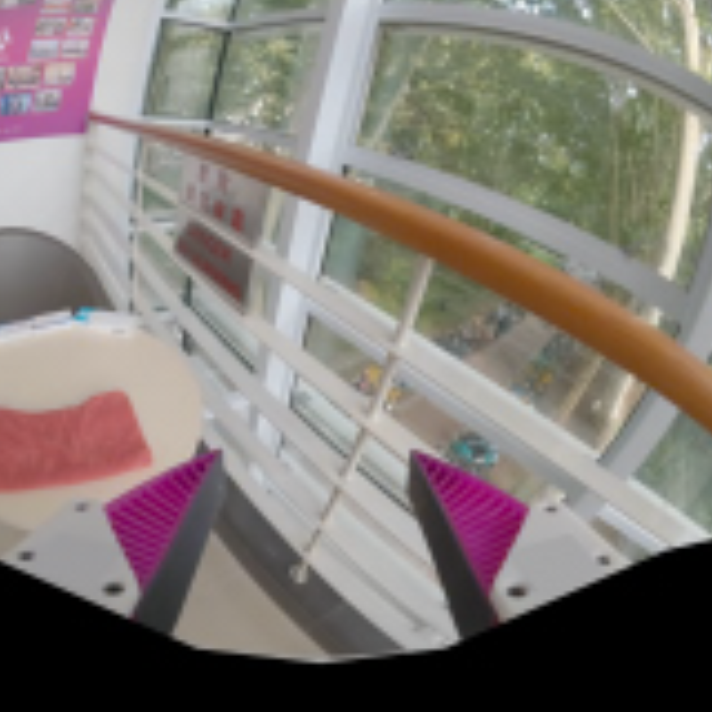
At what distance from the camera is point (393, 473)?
2.317 meters

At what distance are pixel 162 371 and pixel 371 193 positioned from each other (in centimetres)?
55.8

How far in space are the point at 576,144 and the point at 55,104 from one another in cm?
278.0

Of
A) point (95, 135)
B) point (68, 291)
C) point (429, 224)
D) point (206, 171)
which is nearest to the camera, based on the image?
point (429, 224)

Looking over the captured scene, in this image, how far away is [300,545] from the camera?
984 millimetres

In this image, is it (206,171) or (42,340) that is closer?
(42,340)

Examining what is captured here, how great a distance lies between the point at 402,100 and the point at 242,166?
121.1 cm

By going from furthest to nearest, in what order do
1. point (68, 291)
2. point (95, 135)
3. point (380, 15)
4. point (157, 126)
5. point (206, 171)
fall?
point (95, 135) > point (380, 15) > point (68, 291) > point (157, 126) > point (206, 171)

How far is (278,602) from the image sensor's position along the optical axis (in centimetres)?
114.2

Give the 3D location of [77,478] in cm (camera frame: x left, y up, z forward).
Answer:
(41.8, -20.6, 46.5)

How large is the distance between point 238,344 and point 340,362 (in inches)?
40.91

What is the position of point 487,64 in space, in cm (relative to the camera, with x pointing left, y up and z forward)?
(-57.9, 116.2, 119.6)

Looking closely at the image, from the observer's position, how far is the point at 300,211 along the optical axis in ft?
6.058

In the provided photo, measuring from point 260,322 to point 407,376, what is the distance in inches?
44.18

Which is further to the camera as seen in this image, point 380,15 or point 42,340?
point 380,15

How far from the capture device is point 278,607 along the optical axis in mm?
1125

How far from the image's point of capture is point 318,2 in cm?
154.4

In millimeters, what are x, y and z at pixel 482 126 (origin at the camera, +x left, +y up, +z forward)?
(-542, 908, 1327)

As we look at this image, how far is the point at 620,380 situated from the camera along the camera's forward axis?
1275 millimetres

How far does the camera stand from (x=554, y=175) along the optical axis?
4.037ft

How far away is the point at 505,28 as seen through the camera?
1.019m

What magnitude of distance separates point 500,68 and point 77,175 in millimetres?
2519

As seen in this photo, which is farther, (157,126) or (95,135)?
(95,135)
